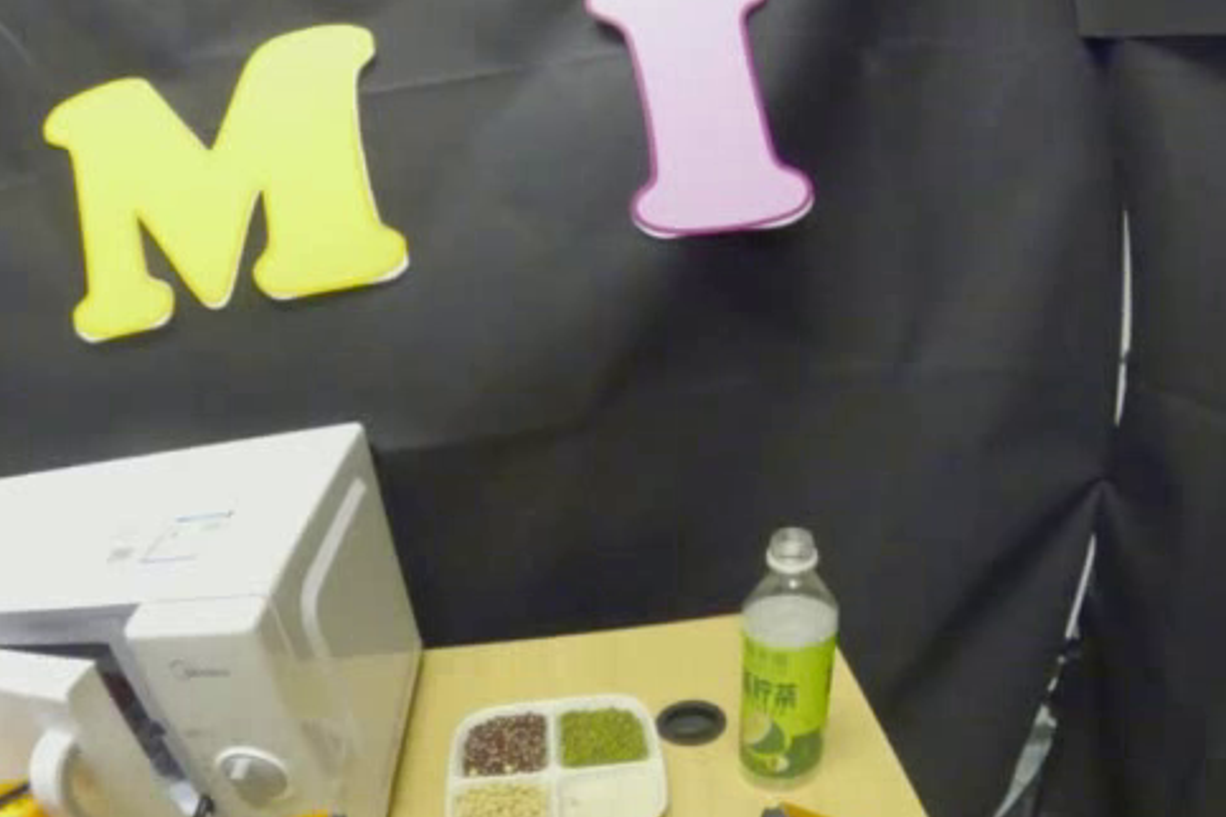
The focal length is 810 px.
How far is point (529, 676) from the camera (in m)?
0.719
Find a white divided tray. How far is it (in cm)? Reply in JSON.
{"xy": [600, 803], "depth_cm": 53.8}
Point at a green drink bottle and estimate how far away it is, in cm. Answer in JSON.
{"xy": [790, 617], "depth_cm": 47.7}
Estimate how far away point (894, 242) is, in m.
0.685
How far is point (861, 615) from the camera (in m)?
0.868
